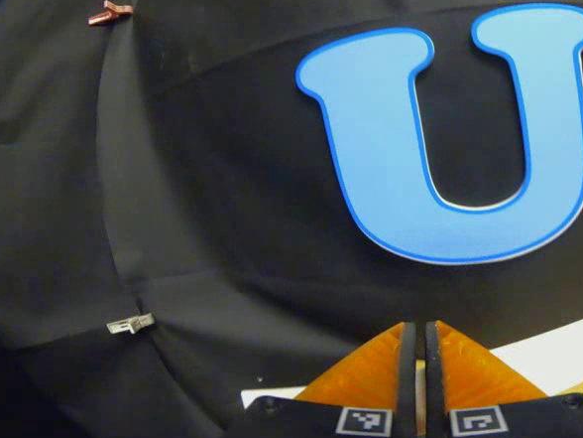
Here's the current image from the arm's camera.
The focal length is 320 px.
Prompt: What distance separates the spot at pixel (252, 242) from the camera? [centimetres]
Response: The spot at pixel (252, 242) sits 53.1 cm from the camera.

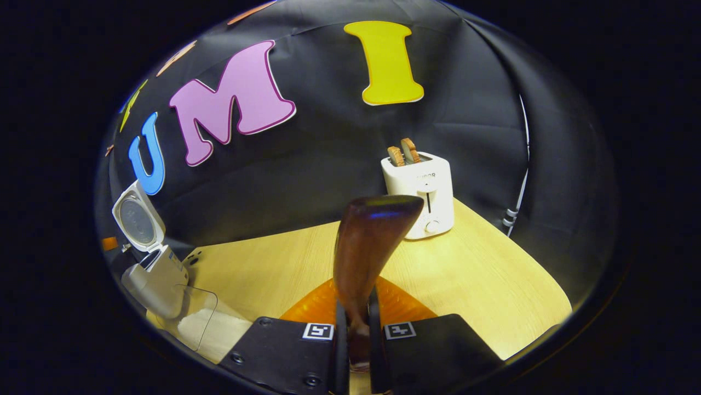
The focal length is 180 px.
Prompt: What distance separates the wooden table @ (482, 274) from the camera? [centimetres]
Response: The wooden table @ (482, 274) sits 20.4 cm from the camera.

